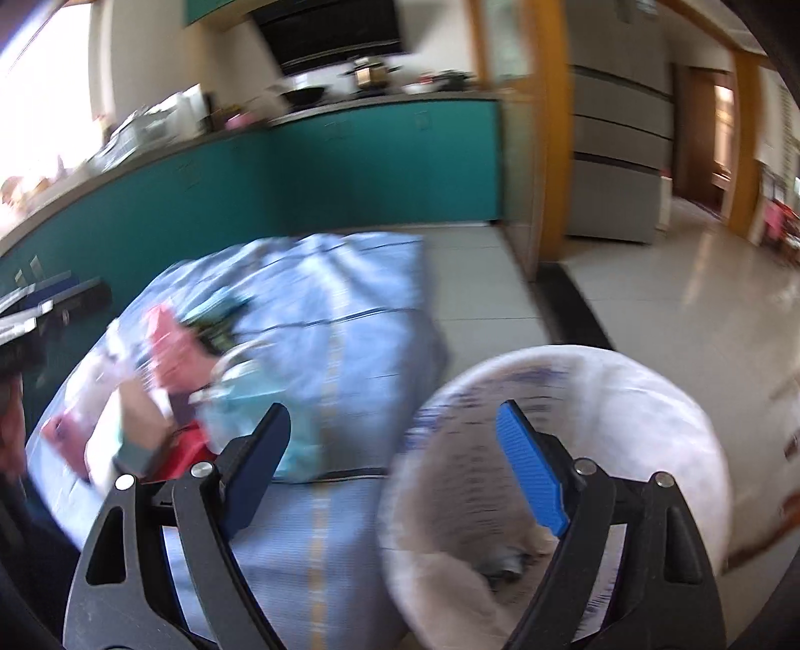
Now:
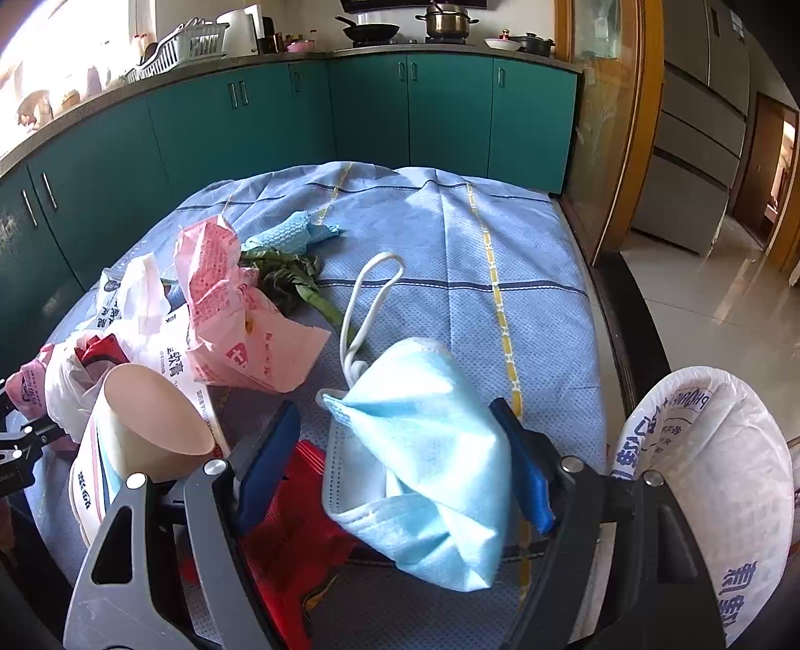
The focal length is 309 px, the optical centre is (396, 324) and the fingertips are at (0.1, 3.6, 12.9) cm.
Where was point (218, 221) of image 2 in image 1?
[168, 303]
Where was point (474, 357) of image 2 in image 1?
[309, 368]
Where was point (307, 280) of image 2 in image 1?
[221, 334]
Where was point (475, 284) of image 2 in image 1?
[324, 321]
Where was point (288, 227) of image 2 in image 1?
[213, 300]
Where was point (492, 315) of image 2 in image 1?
[327, 340]
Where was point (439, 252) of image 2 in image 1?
[307, 303]
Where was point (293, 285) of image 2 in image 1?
[210, 339]
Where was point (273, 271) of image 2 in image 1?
[205, 329]
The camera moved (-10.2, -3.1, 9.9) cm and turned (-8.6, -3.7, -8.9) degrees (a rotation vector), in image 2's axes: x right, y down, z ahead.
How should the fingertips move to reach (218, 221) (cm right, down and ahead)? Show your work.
Same point in image 1: (168, 303)
Lens distortion: too large to triangulate
Estimated depth ≈ 13.5 cm
Right of the camera ≈ -9.3 cm
Down from the camera ≈ -5.4 cm
From the fingertips = (right, down, depth) - fingertips = (-9.3, -5.4, 13.5) - (0.1, 3.6, 12.9) = (-9.4, -9.0, 0.6) cm
Would closing now pinch that exact spot? no
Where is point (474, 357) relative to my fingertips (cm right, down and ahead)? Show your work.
Same point in image 1: (309, 368)
Lens distortion: small
Without the rotation = (309, 368) rotated by (8.6, 3.7, 8.9) degrees = (329, 309)
Disparity in x = 329 - 474 = -145 px
Pixels from centre = 329 - 396 = -67 px
Depth = (focal length * move right - pixels from centre * move ahead) / disparity = (309 * (-10.2) - (-67) * 9.9) / (-145) = (-3151.8 - (-663.3)) / (-145) = -2488.5 / (-145) = 17.2 cm
Right of the camera ≈ 4.5 cm
Down from the camera ≈ 1.9 cm
From the fingertips = (right, down, depth) - fingertips = (4.5, 1.9, 17.2) - (0.1, 3.6, 12.9) = (4.4, -1.7, 4.3) cm
Would closing now pinch that exact spot? no
